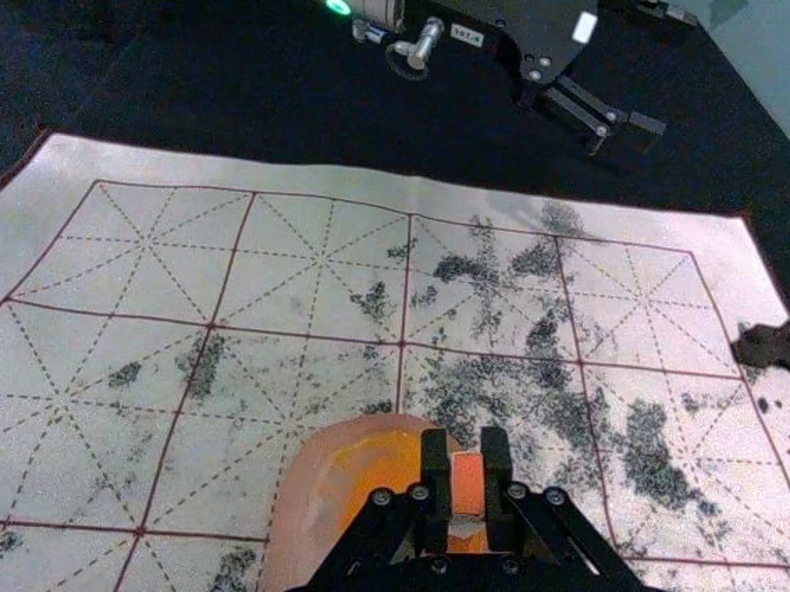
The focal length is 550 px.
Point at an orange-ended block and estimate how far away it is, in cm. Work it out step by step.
Position in the image: (466, 464)
Edges: (465, 451), (469, 514)
Apparent span = √((469 - 465)² + (514 - 451)²) = 63 px
True span ≈ 1.5 cm
Depth = focal length × true span / apparent span = 550 × 1.5 / 63 = 13.1 cm
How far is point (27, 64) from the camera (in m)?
0.735
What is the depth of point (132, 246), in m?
0.306
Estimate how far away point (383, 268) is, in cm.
32.1
